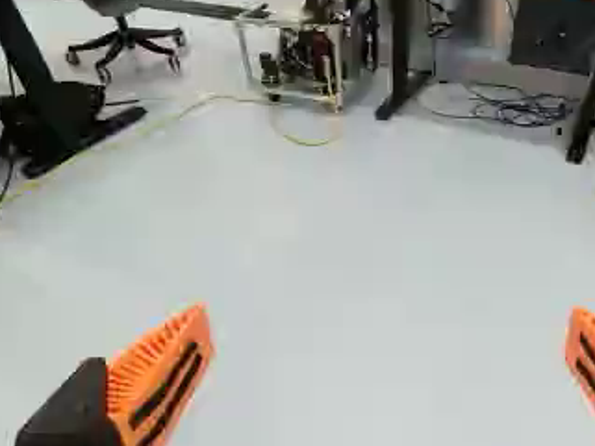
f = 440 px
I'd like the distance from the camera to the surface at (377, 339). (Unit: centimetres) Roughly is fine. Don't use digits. One hundred fourteen centimetres.
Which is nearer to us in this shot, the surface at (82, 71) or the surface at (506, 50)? The surface at (506, 50).
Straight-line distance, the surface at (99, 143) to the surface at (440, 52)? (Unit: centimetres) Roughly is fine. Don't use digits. One hundred sixty-eight centimetres.
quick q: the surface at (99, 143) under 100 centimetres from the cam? No.
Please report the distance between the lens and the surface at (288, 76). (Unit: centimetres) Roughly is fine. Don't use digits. Two hundred twenty-three centimetres.
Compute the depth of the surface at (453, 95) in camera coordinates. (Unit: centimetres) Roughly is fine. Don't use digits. Two hundred fifteen centimetres.
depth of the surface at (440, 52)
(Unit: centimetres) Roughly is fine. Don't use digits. Two hundred twenty-five centimetres.
